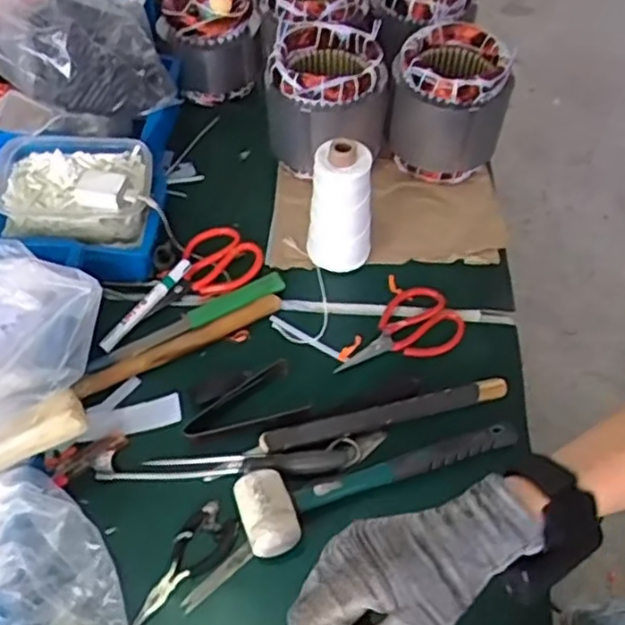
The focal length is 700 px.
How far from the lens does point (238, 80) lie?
100.9 centimetres

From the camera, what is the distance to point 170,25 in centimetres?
94.7

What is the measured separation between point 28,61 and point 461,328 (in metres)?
0.578

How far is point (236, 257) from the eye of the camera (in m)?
0.845

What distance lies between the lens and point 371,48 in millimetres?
856

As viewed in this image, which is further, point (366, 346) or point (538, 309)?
point (538, 309)

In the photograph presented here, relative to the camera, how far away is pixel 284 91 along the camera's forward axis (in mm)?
832

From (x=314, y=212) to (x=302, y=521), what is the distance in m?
0.338

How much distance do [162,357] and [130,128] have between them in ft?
1.078

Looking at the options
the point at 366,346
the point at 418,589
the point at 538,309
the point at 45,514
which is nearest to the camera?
the point at 418,589

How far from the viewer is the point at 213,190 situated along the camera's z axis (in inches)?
37.90

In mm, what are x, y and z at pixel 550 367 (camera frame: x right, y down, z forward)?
(570, 131, 1681)

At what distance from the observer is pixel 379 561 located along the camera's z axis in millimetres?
398

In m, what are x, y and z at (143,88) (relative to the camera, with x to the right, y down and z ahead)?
(-0.207, -0.274, 0.857)

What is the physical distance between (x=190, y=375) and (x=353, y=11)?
52.3 cm

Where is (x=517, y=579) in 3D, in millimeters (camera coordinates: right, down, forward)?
(130, 169, 447)

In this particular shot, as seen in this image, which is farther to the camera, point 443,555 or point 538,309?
point 538,309

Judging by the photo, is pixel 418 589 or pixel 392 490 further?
pixel 392 490

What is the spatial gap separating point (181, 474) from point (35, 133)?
1.440 ft

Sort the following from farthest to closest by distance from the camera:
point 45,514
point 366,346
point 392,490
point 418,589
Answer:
1. point 366,346
2. point 392,490
3. point 45,514
4. point 418,589

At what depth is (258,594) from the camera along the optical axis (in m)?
0.650

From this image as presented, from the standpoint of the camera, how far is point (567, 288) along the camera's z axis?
1.775m

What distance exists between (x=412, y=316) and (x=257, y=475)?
10.41 inches
